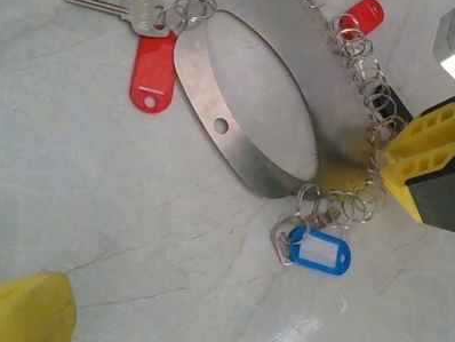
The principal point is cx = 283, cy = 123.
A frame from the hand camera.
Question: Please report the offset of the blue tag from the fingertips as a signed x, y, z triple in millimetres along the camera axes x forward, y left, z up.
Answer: [177, -22, -42]

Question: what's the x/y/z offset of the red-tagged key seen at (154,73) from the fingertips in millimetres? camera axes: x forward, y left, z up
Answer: [140, 68, 61]

